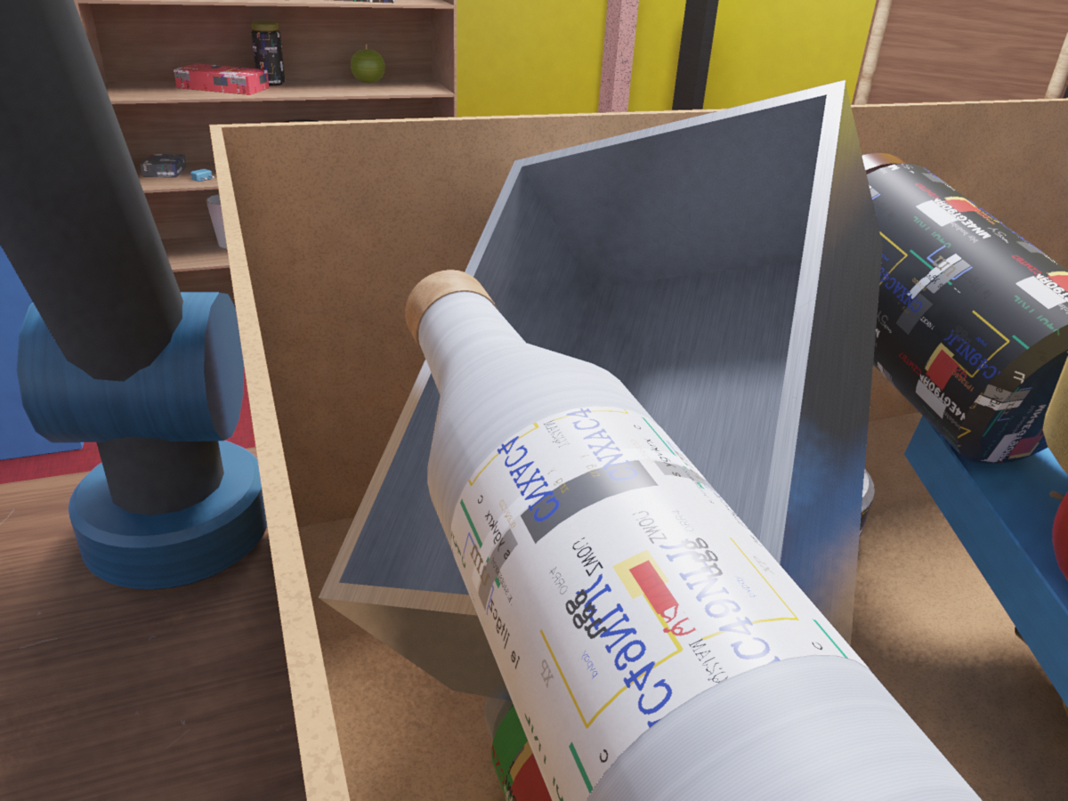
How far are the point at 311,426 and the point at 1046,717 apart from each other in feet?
1.23

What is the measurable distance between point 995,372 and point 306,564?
13.12 inches

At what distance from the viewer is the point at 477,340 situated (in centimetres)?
24.1

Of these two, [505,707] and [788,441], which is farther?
[505,707]

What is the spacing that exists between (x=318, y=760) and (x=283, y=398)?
33.8cm

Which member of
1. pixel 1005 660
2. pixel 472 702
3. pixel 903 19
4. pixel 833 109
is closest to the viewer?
pixel 833 109

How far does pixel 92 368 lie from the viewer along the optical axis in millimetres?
356

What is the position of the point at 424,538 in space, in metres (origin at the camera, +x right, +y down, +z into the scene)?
(-0.038, 0.048, 0.288)

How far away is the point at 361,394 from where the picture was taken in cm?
42.7

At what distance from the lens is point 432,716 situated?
0.35 meters

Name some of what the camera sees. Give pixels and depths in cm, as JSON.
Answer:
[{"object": "bottle", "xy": [638, 593], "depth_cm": 14.0}]

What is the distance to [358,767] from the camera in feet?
1.09

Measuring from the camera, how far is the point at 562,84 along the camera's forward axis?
345.6cm

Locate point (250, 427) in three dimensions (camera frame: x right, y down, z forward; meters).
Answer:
(-0.571, 0.055, 1.649)

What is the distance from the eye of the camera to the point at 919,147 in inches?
18.68

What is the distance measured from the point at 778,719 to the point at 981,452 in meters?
0.27

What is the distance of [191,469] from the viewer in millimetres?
409

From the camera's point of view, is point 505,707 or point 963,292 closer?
point 505,707
